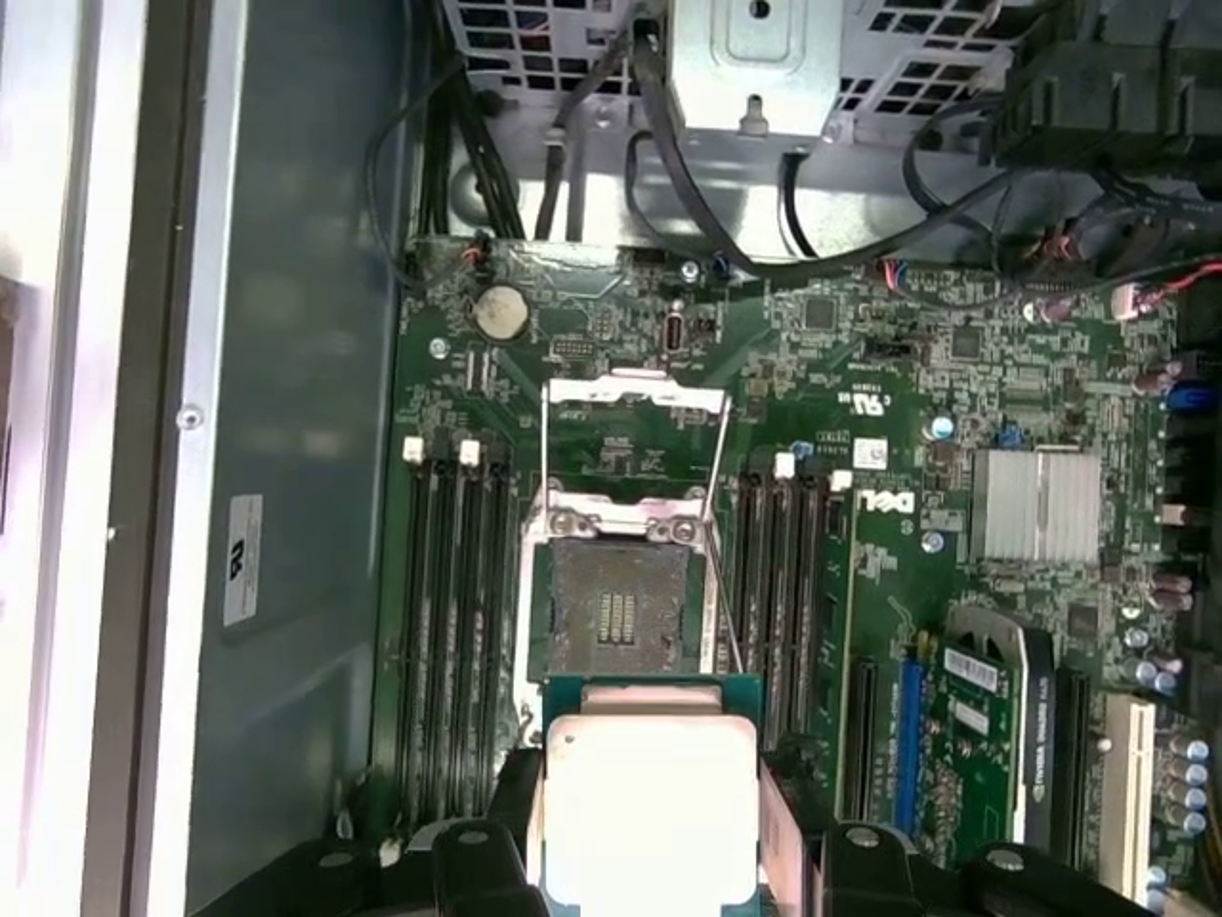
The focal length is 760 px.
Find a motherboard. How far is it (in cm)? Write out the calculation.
Pixel: (881, 501)
Edges: (384, 522), (1181, 588)
Apparent size = sqrt((1181 - 384)^2 + (588 - 522)^2) = 800 px
Physical size: about 30.5 cm
Depth = focal length * physical size / apparent size = 760 * 30.5 / 800 = 29.0 cm
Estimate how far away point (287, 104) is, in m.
0.173
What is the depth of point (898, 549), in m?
0.293
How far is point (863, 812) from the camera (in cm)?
29.0
